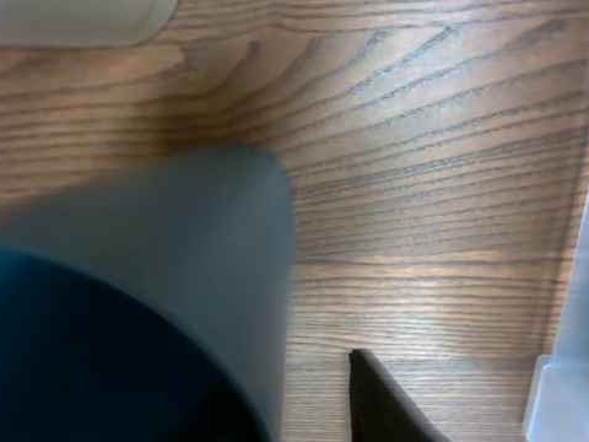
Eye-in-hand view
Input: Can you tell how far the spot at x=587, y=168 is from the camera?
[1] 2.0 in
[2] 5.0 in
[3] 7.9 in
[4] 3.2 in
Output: [3] 7.9 in
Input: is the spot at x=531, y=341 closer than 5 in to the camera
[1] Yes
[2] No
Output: [2] No
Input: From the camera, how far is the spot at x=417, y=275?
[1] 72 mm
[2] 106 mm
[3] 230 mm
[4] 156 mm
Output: [3] 230 mm
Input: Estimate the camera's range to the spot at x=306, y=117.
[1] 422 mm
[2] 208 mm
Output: [2] 208 mm
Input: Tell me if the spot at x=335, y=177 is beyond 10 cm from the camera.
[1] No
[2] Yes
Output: [2] Yes
